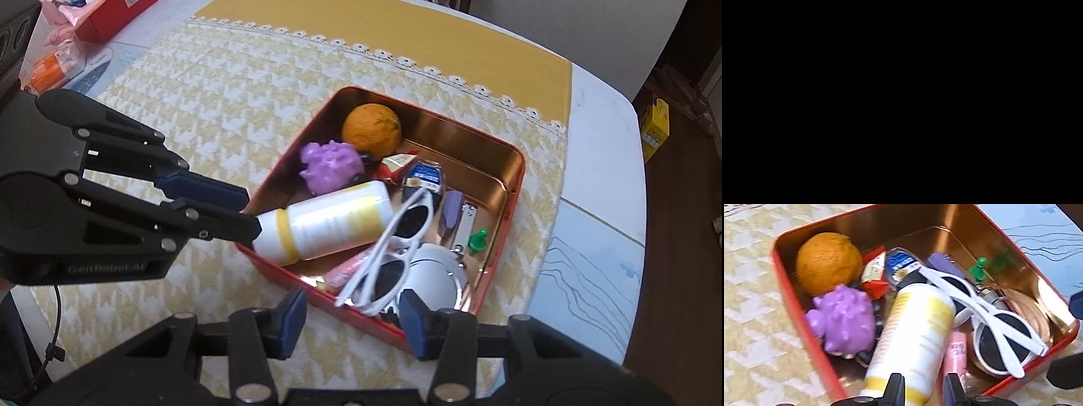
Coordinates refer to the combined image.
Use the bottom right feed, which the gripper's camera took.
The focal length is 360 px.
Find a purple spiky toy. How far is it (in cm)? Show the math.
Position in the image: (844, 320)
Endpoints: (829, 292), (859, 352)
Size in pixels = √((859 - 829)² + (352 - 292)²) = 67 px
Actual size ≈ 4.7 cm
Depth = focal length × actual size / size in pixels = 360 × 4.7 / 67 = 25.3 cm
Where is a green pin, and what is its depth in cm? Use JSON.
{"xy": [979, 266], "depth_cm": 34.6}
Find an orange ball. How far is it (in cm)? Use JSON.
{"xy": [828, 261], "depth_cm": 26.4}
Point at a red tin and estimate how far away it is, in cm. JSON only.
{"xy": [995, 244], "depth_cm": 32.3}
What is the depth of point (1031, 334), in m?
0.23
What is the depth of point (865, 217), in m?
0.30
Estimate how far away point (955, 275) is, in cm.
31.5
